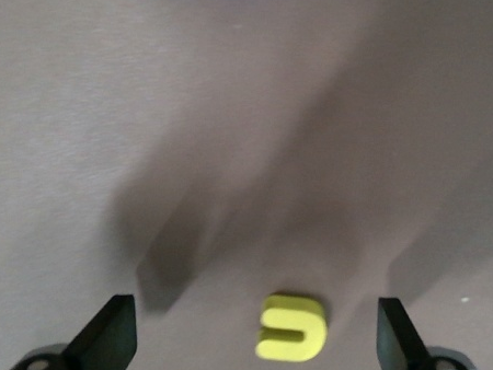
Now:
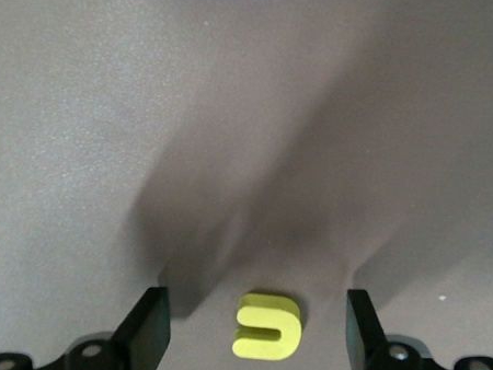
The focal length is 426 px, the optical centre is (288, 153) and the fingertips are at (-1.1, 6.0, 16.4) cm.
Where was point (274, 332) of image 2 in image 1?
[299, 334]
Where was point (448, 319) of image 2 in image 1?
[470, 320]
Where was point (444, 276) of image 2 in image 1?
[469, 278]
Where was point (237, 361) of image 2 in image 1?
[260, 363]
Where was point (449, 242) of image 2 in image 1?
[474, 244]
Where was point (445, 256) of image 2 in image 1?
[469, 259]
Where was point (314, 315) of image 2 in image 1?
[338, 317]
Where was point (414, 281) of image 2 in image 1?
[439, 284]
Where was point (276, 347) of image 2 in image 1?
[301, 348]
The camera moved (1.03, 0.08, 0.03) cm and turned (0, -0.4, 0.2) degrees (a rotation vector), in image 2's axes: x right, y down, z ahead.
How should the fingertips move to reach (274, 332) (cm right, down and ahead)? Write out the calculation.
Same point in image 1: (299, 334)
Lens distortion: small
With the camera's turn undone = (299, 334) rotated by (0, 0.4, -0.2) degrees = (303, 334)
Parallax in x = 303 − 274 = 29 px
Pixels from centre = 303 − 288 = 15 px
Depth = (focal length × move right − pixels from centre × move ahead) ÷ parallax = (426 × 1.03 − 15 × 0.03) ÷ 29 = (438.78 − 0.45) ÷ 29 = 438.33 ÷ 29 = 15.1 cm
Right of the camera = (x − centre x) × depth ÷ focal length = (274 − 288) × 15.1 ÷ 426 = -0.5 cm
Down from the camera = (y − centre y) × depth ÷ focal length = (332 − 153) × 15.1 ÷ 426 = 6.3 cm
Offset = (right, down, depth) − fingertips = (-0.5, 6.3, 15.1) − (-1.1, 6.0, 16.4) = (0.6, 0.3, -1.3) cm
Would the fingertips close on that exact spot? yes
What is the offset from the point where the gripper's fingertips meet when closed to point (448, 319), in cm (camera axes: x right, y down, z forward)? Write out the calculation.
Same point in image 1: (470, 320)
Lens distortion: small
With the camera's turn undone = (470, 320) rotated by (0, 0.4, -0.2) degrees = (474, 320)
Parallax in x = 474 − 448 = 26 px
Pixels from centre = 474 − 288 = 186 px
Depth = (focal length × move right − pixels from centre × move ahead) ÷ parallax = (426 × 1.03 − 186 × 0.03) ÷ 26 = (438.78 − 5.58) ÷ 26 = 433.2 ÷ 26 = 16.7 cm
Right of the camera = (x − centre x) × depth ÷ focal length = (448 − 288) × 16.7 ÷ 426 = 6.3 cm
Down from the camera = (y − centre y) × depth ÷ focal length = (319 − 153) × 16.7 ÷ 426 = 6.5 cm
Offset = (right, down, depth) − fingertips = (6.3, 6.5, 16.7) − (-1.1, 6.0, 16.4) = (7.4, 0.5, 0.3) cm
Would the fingertips close on that exact spot? no
